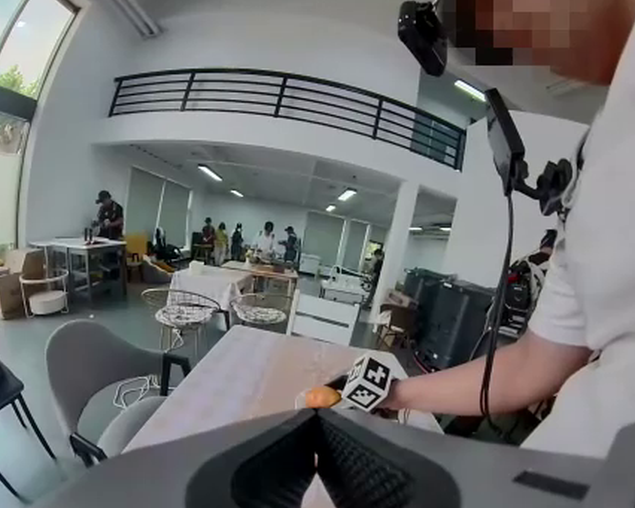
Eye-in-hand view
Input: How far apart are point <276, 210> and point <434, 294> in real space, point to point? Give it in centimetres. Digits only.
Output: 415
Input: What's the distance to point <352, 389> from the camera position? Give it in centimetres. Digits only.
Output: 36
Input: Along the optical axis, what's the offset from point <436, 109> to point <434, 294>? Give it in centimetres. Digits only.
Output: -130
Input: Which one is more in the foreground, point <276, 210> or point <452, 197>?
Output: point <452, 197>
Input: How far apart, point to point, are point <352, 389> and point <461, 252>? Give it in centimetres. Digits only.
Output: 340
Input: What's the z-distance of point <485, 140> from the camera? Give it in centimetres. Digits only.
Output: 284
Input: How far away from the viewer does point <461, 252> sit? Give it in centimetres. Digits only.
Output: 304
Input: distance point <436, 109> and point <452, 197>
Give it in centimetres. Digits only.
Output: 181
